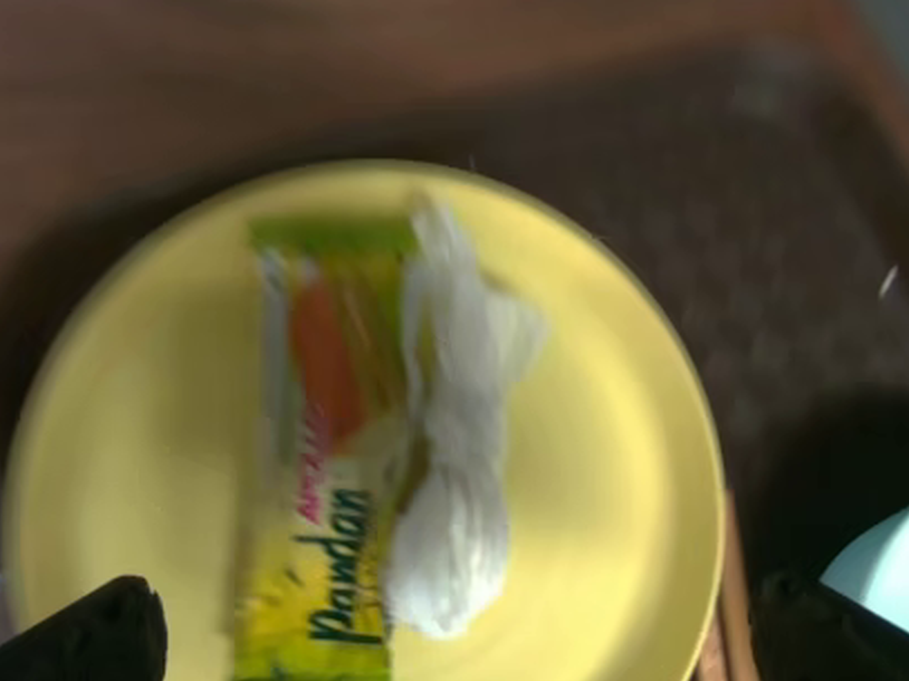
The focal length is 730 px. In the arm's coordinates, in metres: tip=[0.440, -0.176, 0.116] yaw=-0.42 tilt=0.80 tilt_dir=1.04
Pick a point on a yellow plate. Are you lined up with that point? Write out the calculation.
Yellow plate: at (566, 670)
Where the gripper would land if lowered vertically: (406, 612)
Offset right in the image: about 0.046 m
Offset up in the image: about -0.015 m
Image right, in the arm's axes = (cos(yaw), sin(yaw)) = (cos(-0.42), sin(-0.42)) = (0.913, -0.408)
Image up, in the arm's axes = (-sin(yaw), cos(yaw)) = (0.408, 0.913)
Move = offset right * image right + offset up * image up = 0.046 * (0.913, -0.408) + (-0.015) * (0.408, 0.913) = (0.036, -0.032) m
Target = tip + move = (0.440, -0.176) + (0.036, -0.032) = (0.476, -0.208) m
Length of the move = sqrt(0.036^2 + (-0.032)^2) = 0.048 m
Lined up (within 0.02 m)? 0.048 >= 0.02, so no
